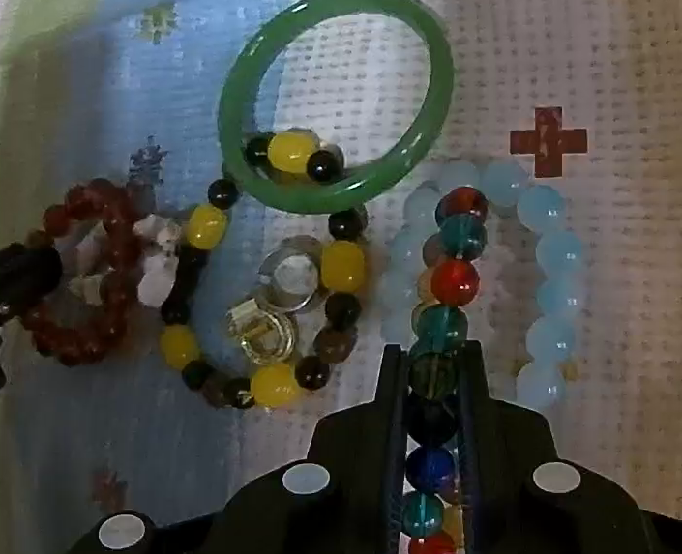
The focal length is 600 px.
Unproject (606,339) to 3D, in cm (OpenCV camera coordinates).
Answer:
(6.2, 1.6, 13.0)

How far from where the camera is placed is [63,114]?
23.3cm

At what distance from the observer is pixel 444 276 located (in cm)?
11.4

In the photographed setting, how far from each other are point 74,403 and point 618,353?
184 millimetres

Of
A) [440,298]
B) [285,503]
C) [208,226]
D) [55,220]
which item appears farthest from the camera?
[55,220]

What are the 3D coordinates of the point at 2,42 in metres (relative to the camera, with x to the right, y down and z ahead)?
(-0.194, -0.122, 0.274)

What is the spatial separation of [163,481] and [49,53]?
7.81 inches

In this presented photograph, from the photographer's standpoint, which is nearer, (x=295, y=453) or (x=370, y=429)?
(x=370, y=429)

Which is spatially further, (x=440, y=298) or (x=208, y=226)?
(x=208, y=226)

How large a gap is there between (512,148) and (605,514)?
0.102 meters

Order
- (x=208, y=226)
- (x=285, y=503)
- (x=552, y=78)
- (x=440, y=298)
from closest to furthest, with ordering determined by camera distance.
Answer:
(x=285, y=503)
(x=440, y=298)
(x=552, y=78)
(x=208, y=226)

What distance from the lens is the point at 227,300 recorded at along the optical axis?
180 millimetres

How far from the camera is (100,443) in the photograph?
197 mm

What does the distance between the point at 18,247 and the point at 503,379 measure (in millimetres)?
182

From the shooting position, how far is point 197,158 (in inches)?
7.61

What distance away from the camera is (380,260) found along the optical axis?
6.22 inches

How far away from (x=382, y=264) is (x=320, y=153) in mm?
36

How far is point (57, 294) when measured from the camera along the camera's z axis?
21.4 centimetres

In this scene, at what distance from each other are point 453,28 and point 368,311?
0.083 metres

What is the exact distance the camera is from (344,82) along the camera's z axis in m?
0.171

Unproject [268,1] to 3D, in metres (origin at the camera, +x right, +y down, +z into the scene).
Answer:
(-0.028, -0.094, 0.189)

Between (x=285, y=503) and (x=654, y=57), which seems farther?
(x=654, y=57)

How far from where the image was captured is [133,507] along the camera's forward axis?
187mm
